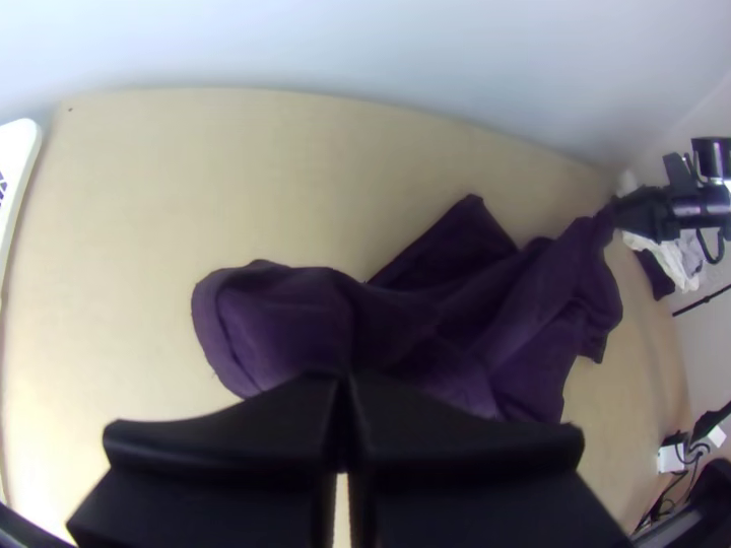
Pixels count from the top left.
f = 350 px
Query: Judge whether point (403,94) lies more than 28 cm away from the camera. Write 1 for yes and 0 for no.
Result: 1
